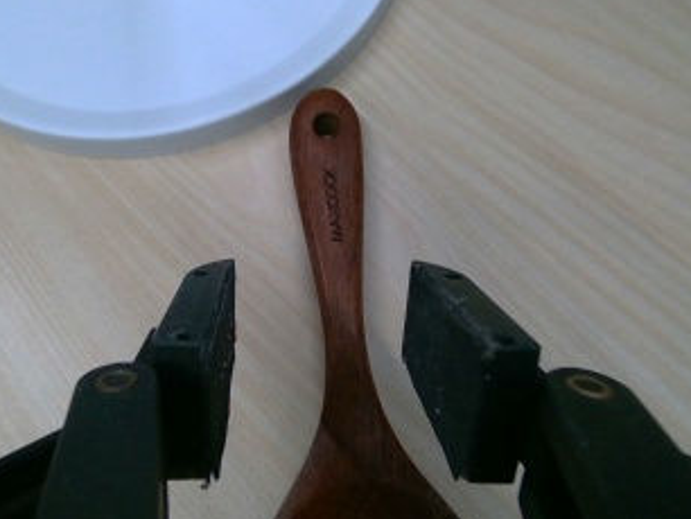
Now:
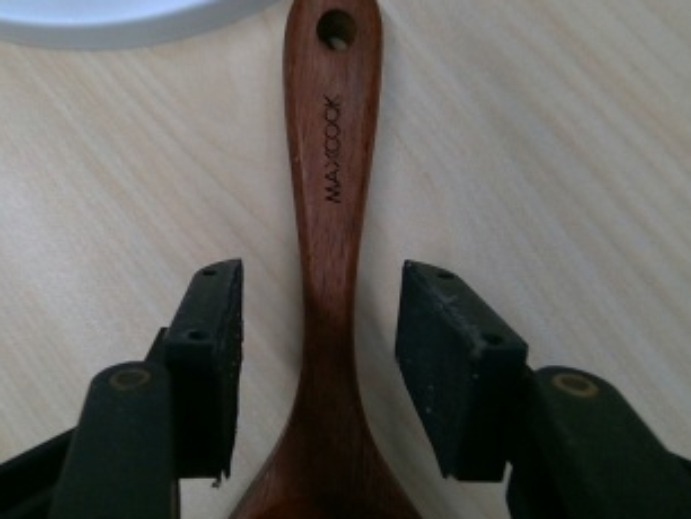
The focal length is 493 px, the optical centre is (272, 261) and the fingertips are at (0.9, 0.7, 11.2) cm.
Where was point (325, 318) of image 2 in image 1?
[339, 330]
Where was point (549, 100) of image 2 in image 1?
[490, 163]
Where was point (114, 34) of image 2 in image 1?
[162, 143]
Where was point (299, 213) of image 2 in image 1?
[312, 254]
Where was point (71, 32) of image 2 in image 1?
[132, 143]
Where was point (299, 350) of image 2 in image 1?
[322, 370]
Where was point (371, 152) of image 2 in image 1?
[362, 207]
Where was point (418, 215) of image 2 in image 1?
[406, 254]
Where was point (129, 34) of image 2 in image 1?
[174, 143]
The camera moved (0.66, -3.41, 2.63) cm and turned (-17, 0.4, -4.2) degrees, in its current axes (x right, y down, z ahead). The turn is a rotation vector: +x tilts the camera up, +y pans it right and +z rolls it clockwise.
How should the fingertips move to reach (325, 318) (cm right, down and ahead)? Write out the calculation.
Same point in image 1: (339, 330)
Lens distortion: small
Without the rotation = (339, 330) rotated by (17, -0.4, 4.2) degrees = (336, 187)
Disparity in y = 187 − 318 = -131 px
Pixels from centre = 187 − 261 = -74 px
Depth = (focal length × move down − pixels from centre × move ahead) / disparity = (493 × (-3.41) − (-74) × 2.63) / (-131) = (-1681.13 − (-194.62)) / (-131) = -1486.51 / (-131) = 11.3 cm
Right of the camera = (x − centre x) × depth / focal length = (325 − 272) × 11.3 / 493 = 1.2 cm
Down from the camera = (y − centre y) × depth / focal length = (318 − 261) × 11.3 / 493 = 1.3 cm
From the fingertips = (right, down, depth) − fingertips = (1.2, 1.3, 11.3) − (0.9, 0.7, 11.2) = (0.3, 0.6, 0.1) cm
Is that point where the fingertips would close? yes
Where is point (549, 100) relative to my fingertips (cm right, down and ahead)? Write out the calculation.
Same point in image 1: (490, 163)
Lens distortion: small
Without the rotation = (490, 163) rotated by (17, -0.4, 4.2) degrees = (522, 16)
Disparity in y = 16 − 100 = -84 px
Pixels from centre = 16 − 261 = -245 px
Depth = (focal length × move down − pixels from centre × move ahead) / disparity = (493 × (-3.41) − (-245) × 2.63) / (-84) = (-1681.13 − (-644.35)) / (-84) = -1036.78 / (-84) = 12.3 cm
Right of the camera = (x − centre x) × depth / focal length = (549 − 272) × 12.3 / 493 = 6.9 cm
Down from the camera = (y − centre y) × depth / focal length = (100 − 261) × 12.3 / 493 = -4.0 cm
From the fingertips = (right, down, depth) − fingertips = (6.9, -4.0, 12.3) − (0.9, 0.7, 11.2) = (6.0, -4.7, 1.1) cm
Is that point where the fingertips would close? no
